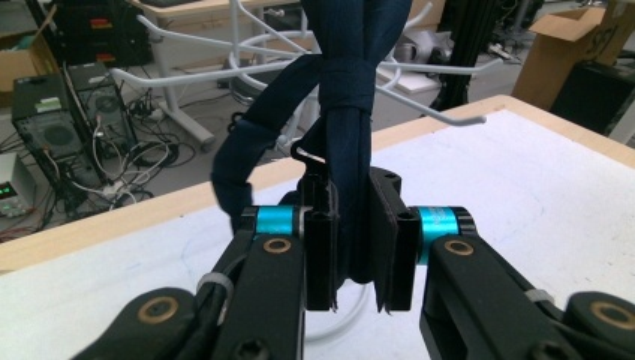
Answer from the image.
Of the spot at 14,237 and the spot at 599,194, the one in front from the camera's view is the spot at 599,194.
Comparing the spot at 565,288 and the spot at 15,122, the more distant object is the spot at 15,122.
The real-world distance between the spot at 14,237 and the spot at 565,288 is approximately 1582 mm.
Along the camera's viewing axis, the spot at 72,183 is 1251 mm out.
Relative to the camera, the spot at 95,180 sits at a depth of 1317 mm.
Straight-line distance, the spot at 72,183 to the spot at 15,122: 273 mm.
